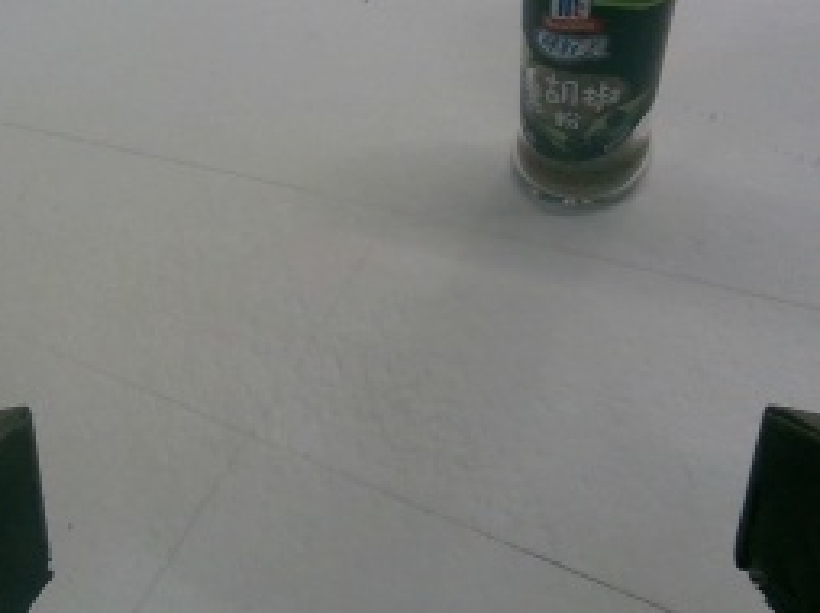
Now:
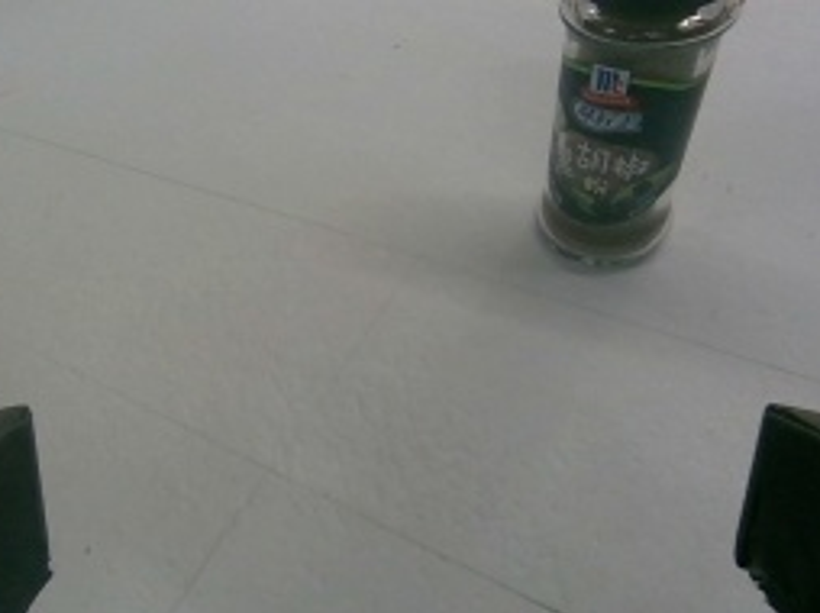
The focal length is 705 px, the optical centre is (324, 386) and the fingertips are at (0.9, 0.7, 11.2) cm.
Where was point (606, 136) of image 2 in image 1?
[574, 66]
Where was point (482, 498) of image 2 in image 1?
[465, 449]
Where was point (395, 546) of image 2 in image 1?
[378, 503]
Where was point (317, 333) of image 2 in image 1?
[294, 295]
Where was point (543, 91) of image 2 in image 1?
[510, 27]
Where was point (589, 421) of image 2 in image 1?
[573, 364]
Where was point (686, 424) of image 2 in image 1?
[673, 360]
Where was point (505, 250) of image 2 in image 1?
[482, 197]
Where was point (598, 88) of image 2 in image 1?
[560, 14]
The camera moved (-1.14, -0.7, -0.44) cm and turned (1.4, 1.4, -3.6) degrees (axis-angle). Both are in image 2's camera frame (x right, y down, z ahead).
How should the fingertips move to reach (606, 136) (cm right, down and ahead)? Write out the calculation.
Same point in image 1: (574, 66)
Lens distortion: small
Corrected for the turn = (574, 66) rotated by (-1.4, -1.4, 3.6) degrees = (571, 105)
Parallax in x = 571 − 606 = -35 px
Pixels from centre = 571 − 324 = 247 px
Depth = (focal length × move right − pixels from centre × move ahead) / parallax = (705 × (-1.14) − 247 × (-0.44)) / (-35) = (-803.7 − (-108.68)) / (-35) = -695.02 / (-35) = 19.9 cm
Right of the camera = (x − centre x) × depth / focal length = (606 − 324) × 19.9 / 705 = 8.0 cm
Down from the camera = (y − centre y) × depth / focal length = (136 − 386) × 19.9 / 705 = -7.1 cm
From the fingertips = (right, down, depth) − fingertips = (8.0, -7.1, 19.9) − (0.9, 0.7, 11.2) = (7.1, -7.8, 8.7) cm
Between the fingers? no
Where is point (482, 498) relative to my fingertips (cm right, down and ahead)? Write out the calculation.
Same point in image 1: (465, 449)
Lens distortion: small
Corrected for the turn = (465, 449) rotated by (-1.4, -1.4, 3.6) degrees = (443, 474)
Parallax in x = 443 − 482 = -39 px
Pixels from centre = 443 − 324 = 119 px
Depth = (focal length × move right − pixels from centre × move ahead) / parallax = (705 × (-1.14) − 119 × (-0.44)) / (-39) = (-803.7 − (-52.36)) / (-39) = -751.34 / (-39) = 19.3 cm
Right of the camera = (x − centre x) × depth / focal length = (482 − 324) × 19.3 / 705 = 4.3 cm
Down from the camera = (y − centre y) × depth / focal length = (498 − 386) × 19.3 / 705 = 3.1 cm
From the fingertips = (right, down, depth) − fingertips = (4.3, 3.1, 19.3) − (0.9, 0.7, 11.2) = (3.4, 2.4, 8.1) cm
Between the fingers? no
